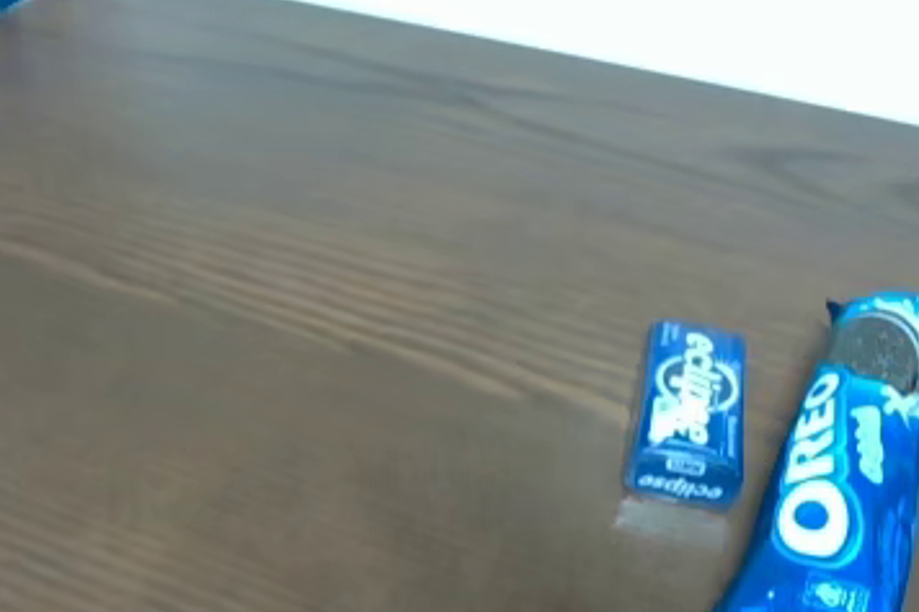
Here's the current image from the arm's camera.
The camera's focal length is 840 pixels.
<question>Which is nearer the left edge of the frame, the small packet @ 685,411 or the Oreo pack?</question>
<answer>The small packet.</answer>
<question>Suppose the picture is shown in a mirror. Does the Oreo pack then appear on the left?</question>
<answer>Yes.</answer>
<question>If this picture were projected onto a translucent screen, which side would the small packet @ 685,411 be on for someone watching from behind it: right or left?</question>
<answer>Left.</answer>
